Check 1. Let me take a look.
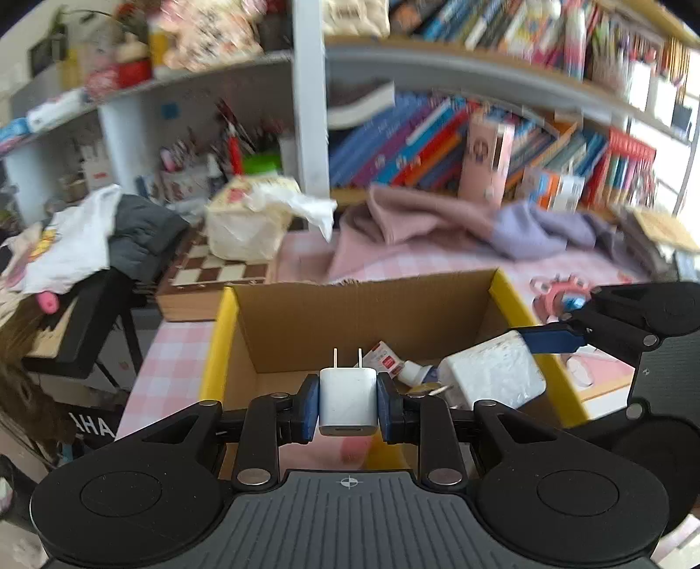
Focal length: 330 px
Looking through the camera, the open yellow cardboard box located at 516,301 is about 24.2 cm away.
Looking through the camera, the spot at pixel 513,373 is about 16.3 cm away.
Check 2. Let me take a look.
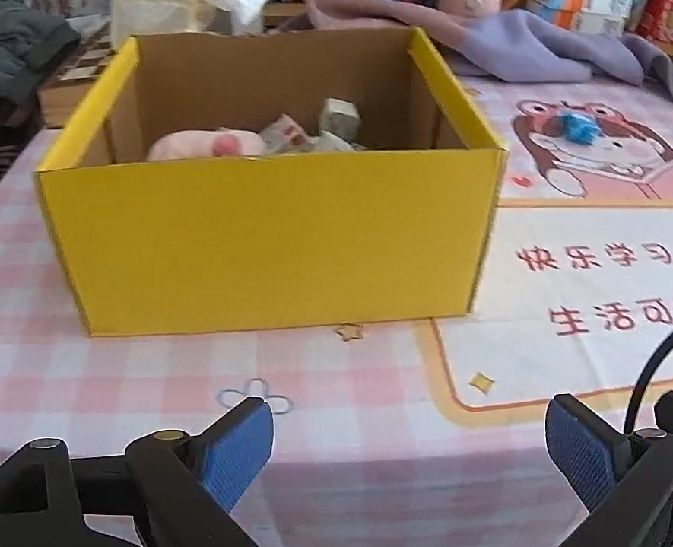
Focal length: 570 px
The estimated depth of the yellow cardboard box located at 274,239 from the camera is 29.4 cm.
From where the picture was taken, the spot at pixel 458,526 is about 32.4 cm away.
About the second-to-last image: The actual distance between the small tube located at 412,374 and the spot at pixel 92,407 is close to 88.3 cm.
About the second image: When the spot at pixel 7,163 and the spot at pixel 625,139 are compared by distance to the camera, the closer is the spot at pixel 625,139.
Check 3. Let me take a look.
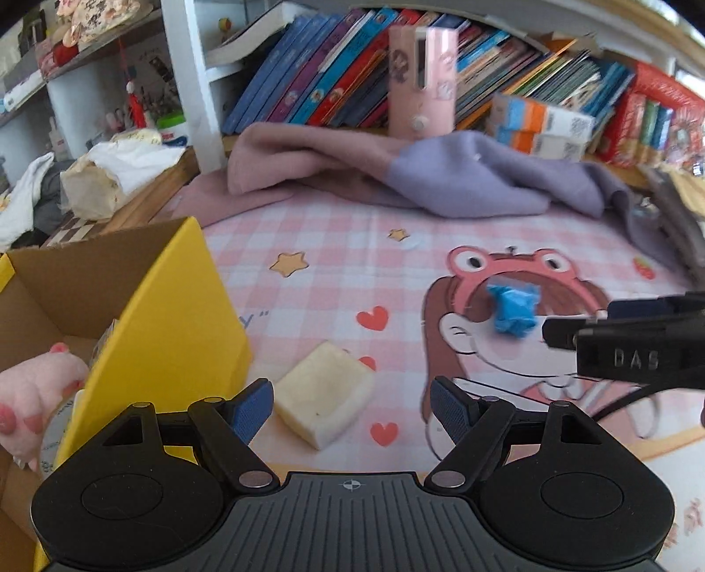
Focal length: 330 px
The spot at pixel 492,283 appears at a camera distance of 27.2 cm.
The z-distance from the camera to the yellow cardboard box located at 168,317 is 12.9 cm.
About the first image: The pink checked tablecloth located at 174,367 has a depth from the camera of 33.5 cm.
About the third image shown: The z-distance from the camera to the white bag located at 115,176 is 24.0 cm.
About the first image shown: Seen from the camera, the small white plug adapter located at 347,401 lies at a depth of 12.5 cm.
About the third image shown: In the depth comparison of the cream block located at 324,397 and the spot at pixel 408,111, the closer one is the cream block located at 324,397.
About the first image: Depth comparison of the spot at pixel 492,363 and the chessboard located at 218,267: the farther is the chessboard located at 218,267.
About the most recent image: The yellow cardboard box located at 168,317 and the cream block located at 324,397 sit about 9.5 cm from each other.
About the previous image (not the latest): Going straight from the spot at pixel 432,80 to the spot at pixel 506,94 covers 29.0 cm.
